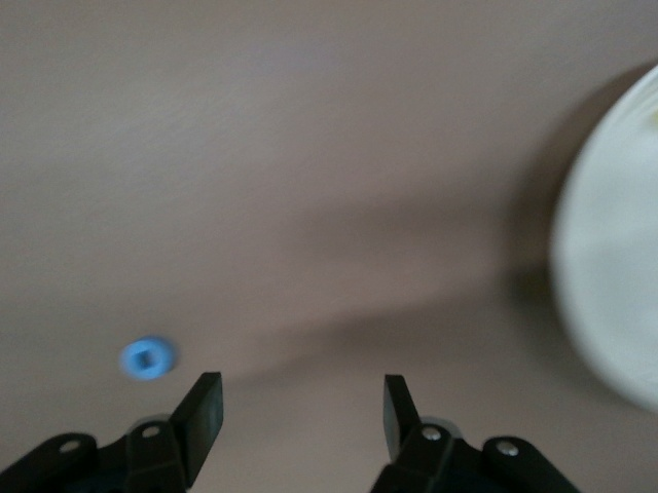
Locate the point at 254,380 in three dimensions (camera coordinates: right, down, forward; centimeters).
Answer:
(-4.7, 8.0, 23.9)

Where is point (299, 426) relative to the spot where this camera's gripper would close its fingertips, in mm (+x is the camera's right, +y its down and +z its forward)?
(-9, 51, 81)

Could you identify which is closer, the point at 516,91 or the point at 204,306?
the point at 516,91

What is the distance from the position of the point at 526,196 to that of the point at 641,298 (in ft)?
0.279

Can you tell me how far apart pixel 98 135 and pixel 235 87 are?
8.1 cm

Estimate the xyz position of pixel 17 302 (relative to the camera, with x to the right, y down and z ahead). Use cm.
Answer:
(-18.7, 3.2, 23.5)

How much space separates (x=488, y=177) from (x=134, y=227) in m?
0.198

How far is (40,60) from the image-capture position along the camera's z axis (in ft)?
0.684

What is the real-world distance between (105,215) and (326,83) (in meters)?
0.143

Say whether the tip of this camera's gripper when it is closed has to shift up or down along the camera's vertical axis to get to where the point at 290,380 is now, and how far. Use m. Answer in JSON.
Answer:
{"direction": "down", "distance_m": 0.020}

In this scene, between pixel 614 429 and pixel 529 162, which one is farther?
pixel 614 429

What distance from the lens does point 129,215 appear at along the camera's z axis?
22.3 cm

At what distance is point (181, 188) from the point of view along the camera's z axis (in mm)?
219

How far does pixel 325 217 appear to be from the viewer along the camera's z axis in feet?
0.721

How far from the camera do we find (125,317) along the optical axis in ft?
0.769

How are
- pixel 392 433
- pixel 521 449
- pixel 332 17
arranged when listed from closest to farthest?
pixel 521 449 < pixel 392 433 < pixel 332 17

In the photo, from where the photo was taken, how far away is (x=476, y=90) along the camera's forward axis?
0.204 metres

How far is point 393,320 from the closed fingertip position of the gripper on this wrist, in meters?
0.082

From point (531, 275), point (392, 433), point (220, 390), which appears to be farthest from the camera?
point (531, 275)

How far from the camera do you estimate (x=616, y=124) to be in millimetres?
192

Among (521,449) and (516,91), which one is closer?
(521,449)

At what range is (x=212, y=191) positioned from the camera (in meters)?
0.219

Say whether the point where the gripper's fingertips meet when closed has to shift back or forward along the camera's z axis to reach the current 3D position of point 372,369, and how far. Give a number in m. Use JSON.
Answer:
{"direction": "forward", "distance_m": 0.072}

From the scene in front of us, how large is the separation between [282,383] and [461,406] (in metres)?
0.109

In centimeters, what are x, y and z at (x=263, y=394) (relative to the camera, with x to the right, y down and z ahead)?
(-4.1, 8.9, 24.1)

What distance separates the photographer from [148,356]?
23.4cm

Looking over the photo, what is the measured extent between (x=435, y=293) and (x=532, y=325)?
2.33 inches
